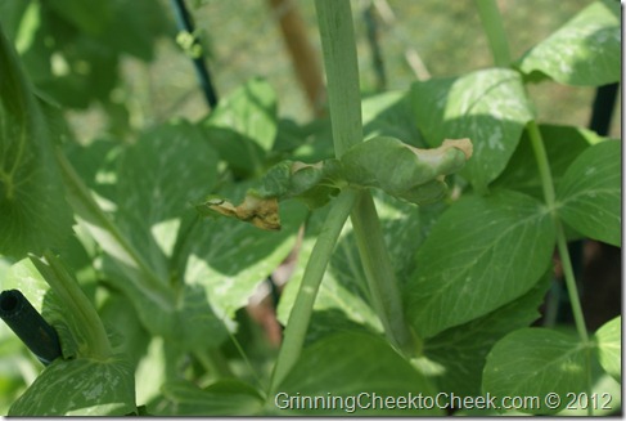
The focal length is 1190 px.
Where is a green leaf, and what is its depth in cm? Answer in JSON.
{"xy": [351, 380], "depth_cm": 32.8}
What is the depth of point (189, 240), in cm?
53.8
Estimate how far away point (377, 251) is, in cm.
41.1
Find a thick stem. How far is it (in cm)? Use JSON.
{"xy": [310, 287], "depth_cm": 35.8}
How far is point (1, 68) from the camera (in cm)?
34.9
